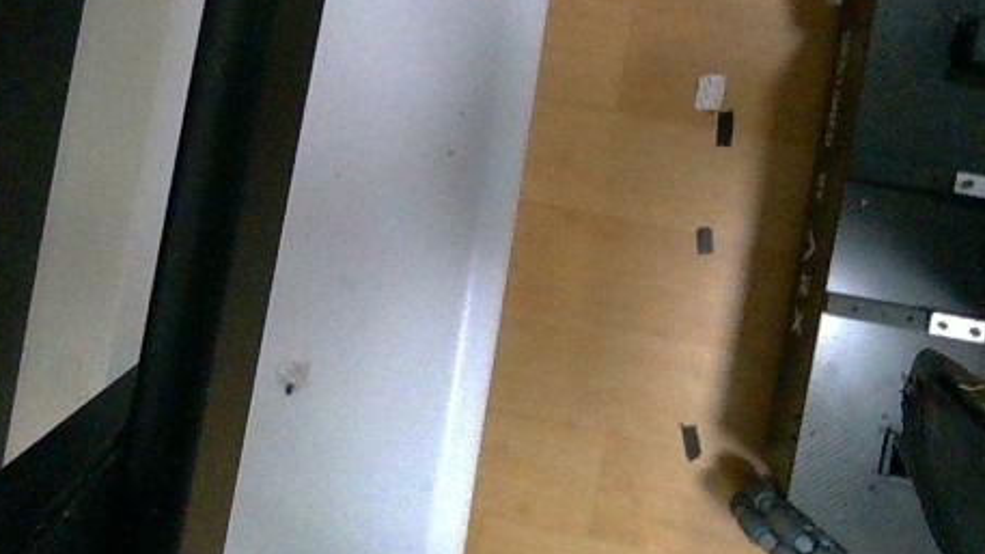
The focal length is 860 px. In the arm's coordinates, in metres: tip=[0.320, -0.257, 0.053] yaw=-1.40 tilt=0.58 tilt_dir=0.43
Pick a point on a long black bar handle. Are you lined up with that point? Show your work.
Long black bar handle: at (238, 190)
Where the gripper would land: (589, 209)
Error right in the picture: about -0.025 m
Error up in the picture: about 0.016 m
Picture right, in the arm's axes = (cos(yaw), sin(yaw)) = (cos(-1.40), sin(-1.40)) = (0.170, -0.985)
Picture up, in the arm's axes = (-sin(yaw), cos(yaw)) = (0.985, 0.170)
Move = error right * picture right + error up * picture up = -0.025 * (0.170, -0.985) + 0.016 * (0.985, 0.170) = (0.012, 0.027) m
Target = tip + move = (0.320, -0.257) + (0.012, 0.027) = (0.332, -0.230) m
Distance to move = sqrt(0.012^2 + 0.027^2) = 0.030 m
Lined up (within 0.02 m)? 0.030 >= 0.02, so no
